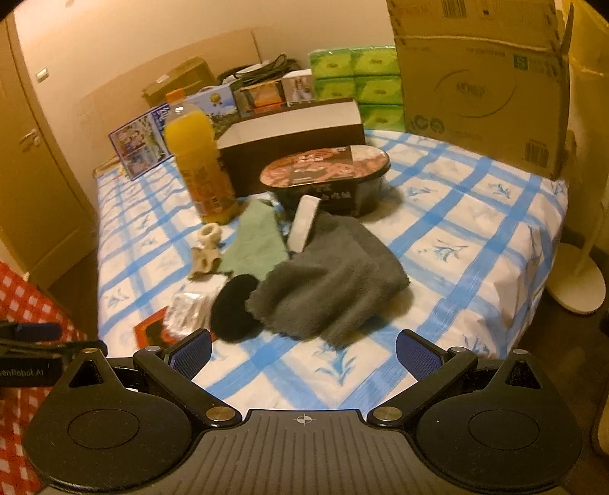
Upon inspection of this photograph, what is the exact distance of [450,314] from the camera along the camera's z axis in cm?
29.2

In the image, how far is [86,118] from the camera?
123.2 centimetres

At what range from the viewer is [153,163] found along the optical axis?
3.241ft

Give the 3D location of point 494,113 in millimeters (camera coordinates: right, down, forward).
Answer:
(398, -313, 435)

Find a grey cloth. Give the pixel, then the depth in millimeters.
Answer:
(327,282), 328 millimeters

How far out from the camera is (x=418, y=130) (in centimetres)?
64.3

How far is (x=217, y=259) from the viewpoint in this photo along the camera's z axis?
1.382 feet

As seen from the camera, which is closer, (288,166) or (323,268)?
(323,268)

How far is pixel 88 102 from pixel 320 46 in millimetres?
1467

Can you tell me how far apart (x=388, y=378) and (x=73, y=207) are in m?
2.12

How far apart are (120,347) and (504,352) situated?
55.2 centimetres

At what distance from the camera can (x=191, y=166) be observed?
1.501ft

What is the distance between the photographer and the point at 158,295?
43.4cm

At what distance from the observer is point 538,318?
69.3cm

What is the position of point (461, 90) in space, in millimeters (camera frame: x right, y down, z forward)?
(342, -375, 463)

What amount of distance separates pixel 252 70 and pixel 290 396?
1.77 m

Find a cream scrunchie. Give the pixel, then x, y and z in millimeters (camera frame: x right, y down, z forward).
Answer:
(211, 231), at (-171, -60, 512)

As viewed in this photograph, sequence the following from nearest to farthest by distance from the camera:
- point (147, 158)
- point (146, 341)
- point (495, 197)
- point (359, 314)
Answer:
point (359, 314) → point (146, 341) → point (495, 197) → point (147, 158)

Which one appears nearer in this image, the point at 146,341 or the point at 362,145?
the point at 146,341

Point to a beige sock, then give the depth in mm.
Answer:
(204, 263), 422 mm

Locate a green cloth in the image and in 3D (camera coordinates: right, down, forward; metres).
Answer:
(255,240), at (-0.066, -0.032, 0.388)
